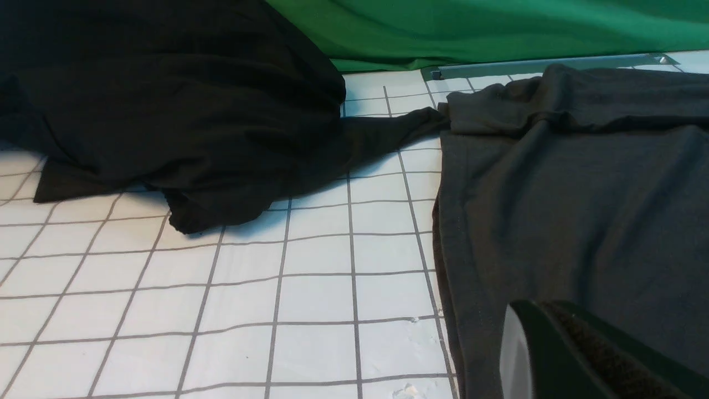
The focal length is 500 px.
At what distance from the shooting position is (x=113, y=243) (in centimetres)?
37.9

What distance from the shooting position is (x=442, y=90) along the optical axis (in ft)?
1.872

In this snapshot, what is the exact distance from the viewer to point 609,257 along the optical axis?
12.67 inches

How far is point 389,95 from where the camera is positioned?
0.572 metres

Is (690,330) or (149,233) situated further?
(149,233)

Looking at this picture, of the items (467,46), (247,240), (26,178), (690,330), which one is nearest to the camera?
(690,330)

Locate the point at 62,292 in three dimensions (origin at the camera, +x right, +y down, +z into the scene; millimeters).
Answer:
(-198, 59, 339)

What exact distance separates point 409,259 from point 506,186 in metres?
0.108

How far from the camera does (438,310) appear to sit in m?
0.305

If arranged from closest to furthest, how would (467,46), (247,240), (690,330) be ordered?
(690,330)
(247,240)
(467,46)

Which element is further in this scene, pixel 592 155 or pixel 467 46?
pixel 467 46

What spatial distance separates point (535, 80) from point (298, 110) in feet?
0.839

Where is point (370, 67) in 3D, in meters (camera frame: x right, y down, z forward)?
(0.017, -0.176, 0.639)

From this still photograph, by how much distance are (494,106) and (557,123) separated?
0.223 feet

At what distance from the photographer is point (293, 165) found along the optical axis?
40.5 centimetres

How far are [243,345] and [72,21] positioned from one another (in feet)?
1.077

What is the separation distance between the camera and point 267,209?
1.319 ft

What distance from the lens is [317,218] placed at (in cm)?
39.0

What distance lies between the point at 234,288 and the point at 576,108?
374 millimetres

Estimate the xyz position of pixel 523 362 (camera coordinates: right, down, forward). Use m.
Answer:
(0.033, 0.031, 0.100)

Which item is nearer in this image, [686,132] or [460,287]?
[460,287]

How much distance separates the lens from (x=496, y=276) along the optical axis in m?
0.322

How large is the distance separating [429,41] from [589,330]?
57.4 cm
